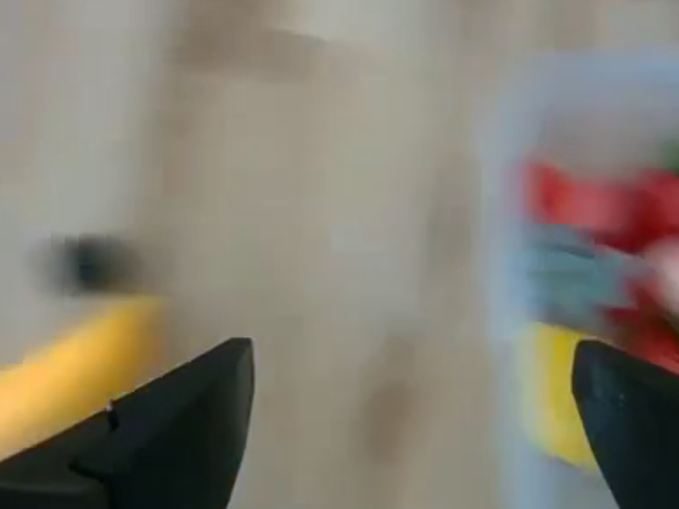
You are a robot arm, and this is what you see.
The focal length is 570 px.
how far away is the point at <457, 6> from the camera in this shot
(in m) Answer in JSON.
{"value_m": 0.248}

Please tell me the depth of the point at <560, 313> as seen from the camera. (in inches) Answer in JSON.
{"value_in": 8.7}

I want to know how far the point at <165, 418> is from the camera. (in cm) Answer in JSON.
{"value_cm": 7.2}

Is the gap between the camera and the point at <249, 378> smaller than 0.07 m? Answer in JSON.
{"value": false}

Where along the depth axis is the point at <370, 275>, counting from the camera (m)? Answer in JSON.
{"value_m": 0.235}

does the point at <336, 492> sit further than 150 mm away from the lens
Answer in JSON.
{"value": true}

